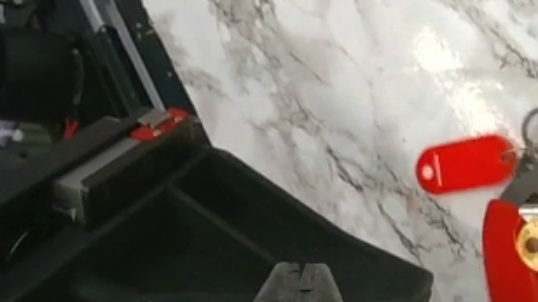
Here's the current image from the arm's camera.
The width across the red-tagged key seen at (484, 159) works out to two centimetres.
The red-tagged key seen at (484, 159) has a depth from the camera of thirty centimetres.
